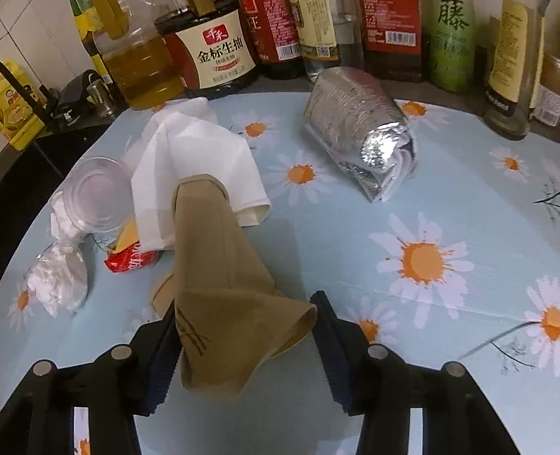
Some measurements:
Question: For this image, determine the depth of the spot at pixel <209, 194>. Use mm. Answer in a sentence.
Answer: From where the picture was taken, the spot at pixel <209, 194> is about 116 millimetres away.

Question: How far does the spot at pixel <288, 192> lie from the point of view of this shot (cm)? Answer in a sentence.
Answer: Along the camera's viewing axis, the spot at pixel <288, 192> is 18.9 centimetres out.

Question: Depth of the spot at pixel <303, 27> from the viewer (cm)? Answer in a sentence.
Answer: The spot at pixel <303, 27> appears at a camera distance of 21.2 centimetres.

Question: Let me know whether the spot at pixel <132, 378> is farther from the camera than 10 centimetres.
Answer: no

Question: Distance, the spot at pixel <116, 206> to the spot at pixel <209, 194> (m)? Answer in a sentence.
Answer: The 3D distance between the spot at pixel <116, 206> and the spot at pixel <209, 194> comes to 0.099 metres.

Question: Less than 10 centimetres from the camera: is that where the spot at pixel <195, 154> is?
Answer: no

